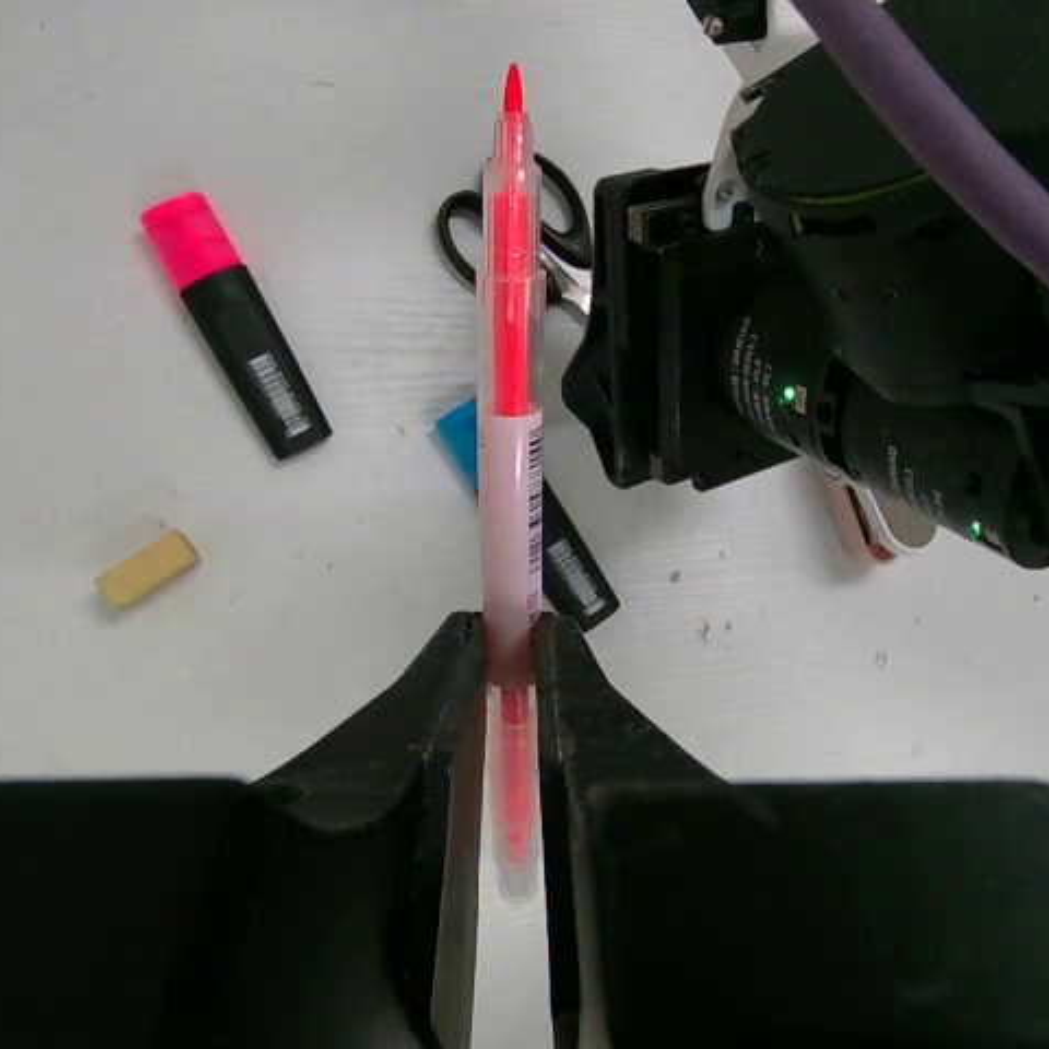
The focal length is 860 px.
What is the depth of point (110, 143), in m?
0.33
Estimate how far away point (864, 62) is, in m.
0.11
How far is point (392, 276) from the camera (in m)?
0.35
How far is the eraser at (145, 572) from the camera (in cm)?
28.1
